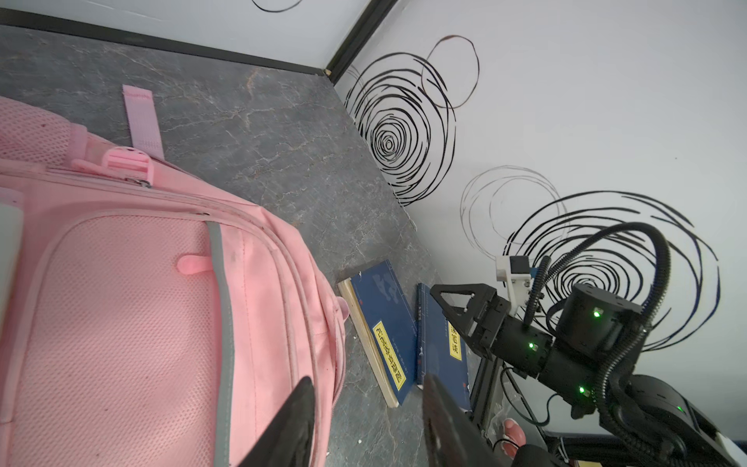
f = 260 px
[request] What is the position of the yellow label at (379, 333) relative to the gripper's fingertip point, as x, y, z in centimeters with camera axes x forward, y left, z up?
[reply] 30.5, -1.5, -8.6
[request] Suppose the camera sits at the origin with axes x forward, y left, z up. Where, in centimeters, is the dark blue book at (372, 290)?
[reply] 42.4, -0.2, -8.1
